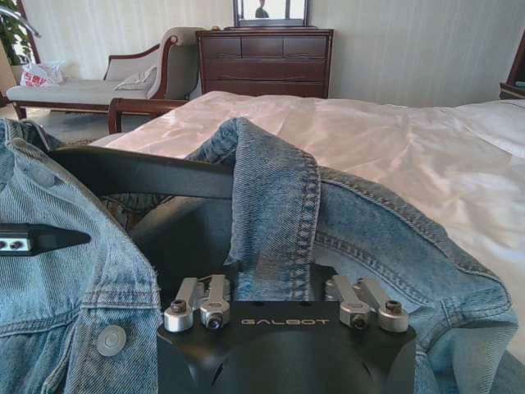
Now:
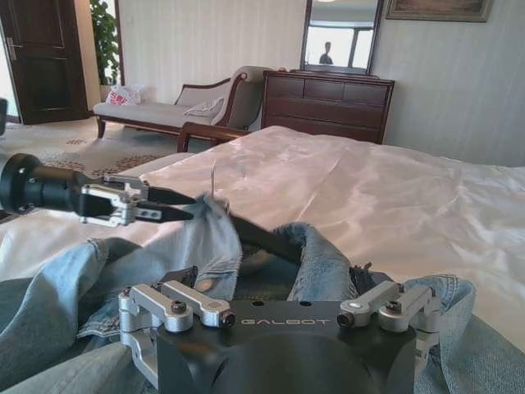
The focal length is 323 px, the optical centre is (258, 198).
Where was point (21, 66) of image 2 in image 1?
out of view
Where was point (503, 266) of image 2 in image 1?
[464, 217]
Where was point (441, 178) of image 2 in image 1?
[390, 127]
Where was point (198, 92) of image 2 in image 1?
[128, 63]
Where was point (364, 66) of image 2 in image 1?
[301, 17]
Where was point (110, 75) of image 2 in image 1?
[21, 53]
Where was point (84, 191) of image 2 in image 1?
out of view
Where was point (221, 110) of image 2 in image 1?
[155, 80]
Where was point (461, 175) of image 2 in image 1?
[408, 121]
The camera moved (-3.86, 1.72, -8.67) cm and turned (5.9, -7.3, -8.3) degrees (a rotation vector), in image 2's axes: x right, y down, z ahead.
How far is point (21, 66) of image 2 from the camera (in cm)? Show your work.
Same point in image 1: out of view, so can't triangulate
Depth ~ 381.0 cm
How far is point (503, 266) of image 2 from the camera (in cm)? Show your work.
Same point in image 1: (464, 217)
Lens distortion: small
With the camera's turn undone = (464, 217) rotated by (-5.9, 7.3, 8.3) degrees = (523, 291)
Parallax in y = 291 - 266 = 25 px
Pixels from centre = 291 - 198 = 93 px
Depth = (focal length * move down - pixels from centre * move ahead) / parallax = (323 * 1.72 - 93 * (-8.67)) / 25 = (555.56 - (-806.31)) / 25 = 1361.87 / 25 = 54.5 cm
